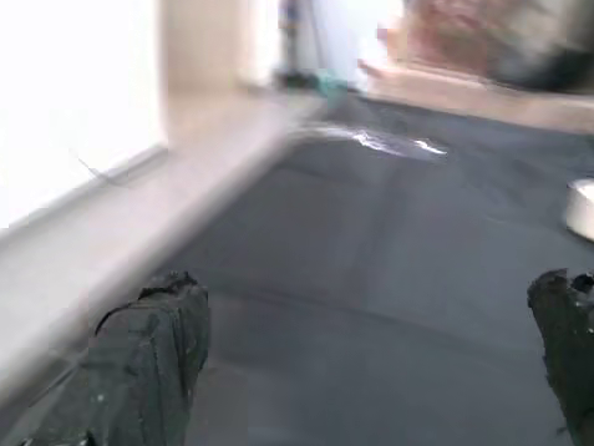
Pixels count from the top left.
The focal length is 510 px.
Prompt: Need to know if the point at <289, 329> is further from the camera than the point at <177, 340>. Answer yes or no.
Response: Yes.

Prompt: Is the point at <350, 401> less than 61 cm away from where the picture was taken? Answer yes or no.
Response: Yes.

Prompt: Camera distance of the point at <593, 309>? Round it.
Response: 8 cm.

